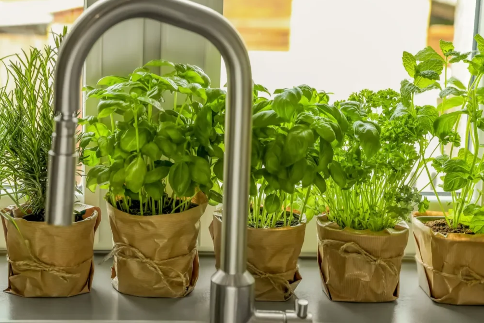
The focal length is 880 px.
Query: How much is the width of the basil plant near x=154, y=139?
Result: 196 mm
Query: How long is the potted herb plant near x=27, y=177 please?
Result: 321 mm
Query: Would a 170 mm slot accommodate the curved faucet spout near x=233, y=115 widthwise? (yes/no)
Result: no
Query: If you measured the twine bow near x=154, y=265 with a tape, what would you get along its longest side?
Result: 109 mm
Query: Which is at less depth: the twine bow near x=154, y=265 or the curved faucet spout near x=233, y=115?
Result: the curved faucet spout
Query: Work out how far the basil plant near x=154, y=139 is from the camera's viewpoint.
Result: 1105 mm
